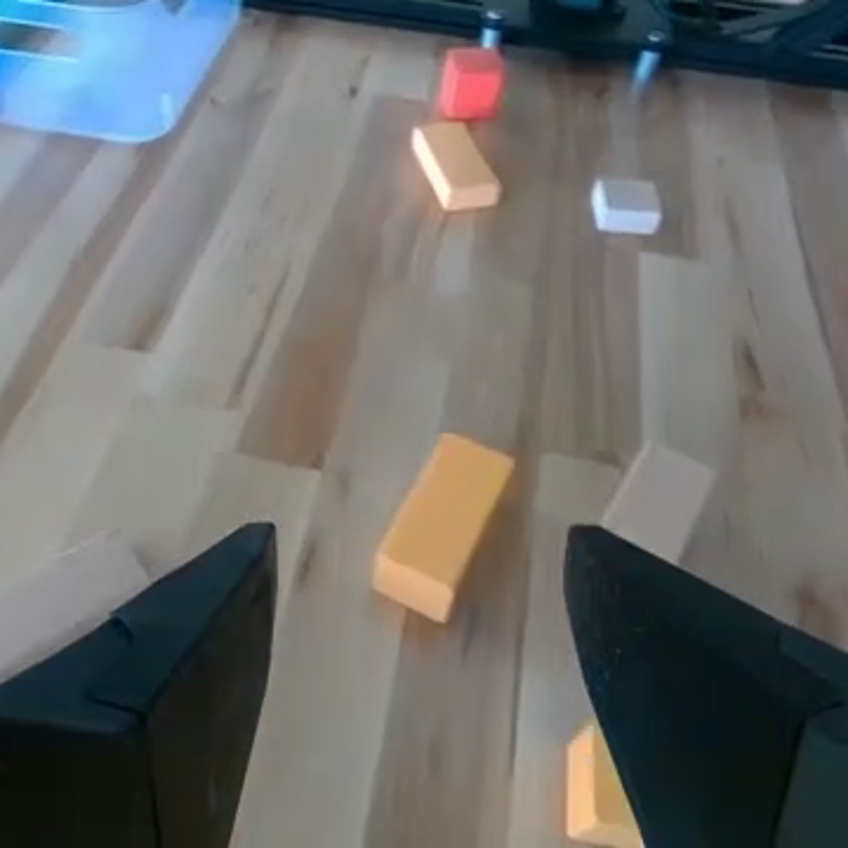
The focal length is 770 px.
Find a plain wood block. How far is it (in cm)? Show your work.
Position in the image: (656, 500)
Edge pixels: (623, 481), (699, 519)
Size in the image = sqrt((699 - 623)^2 + (519 - 481)^2) = 85 px
Actual size ≈ 3.0 cm
Depth = focal length * actual size / size in the image = 770 * 3.0 / 85 = 27.2 cm
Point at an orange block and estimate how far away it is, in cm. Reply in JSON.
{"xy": [446, 519], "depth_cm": 27.3}
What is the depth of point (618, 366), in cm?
35.8
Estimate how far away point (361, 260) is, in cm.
39.5
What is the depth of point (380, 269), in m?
0.391
